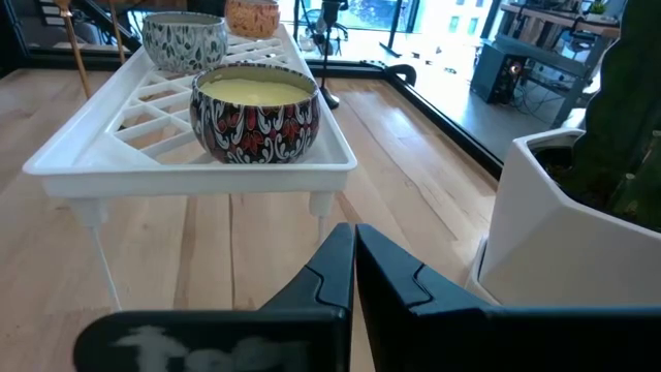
* **spatial distance the spot at pixel (x=521, y=287) to the spot at pixel (x=96, y=118) (cm):** 29.3
* **depth of the spot at pixel (x=280, y=53) (cm):** 32.4
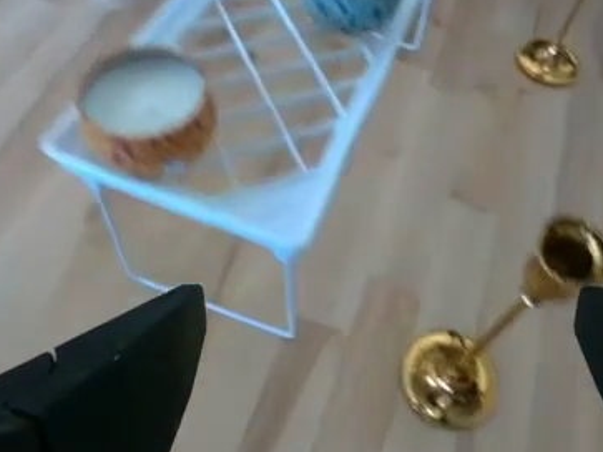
* **spatial distance the spot at pixel (x=78, y=381) to the spot at pixel (x=127, y=75) (cm):** 24.3
* **depth of the spot at pixel (x=469, y=286) (cm):** 45.4
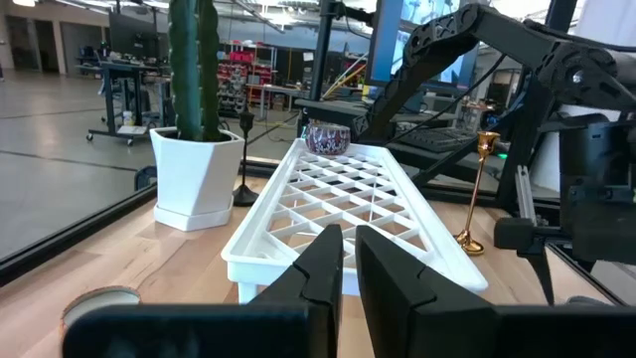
* **spatial distance the spot at pixel (x=375, y=306) to the spot at pixel (x=107, y=186) (cm):** 283.1
* **depth of the spot at pixel (x=107, y=186) (cm):** 240.4
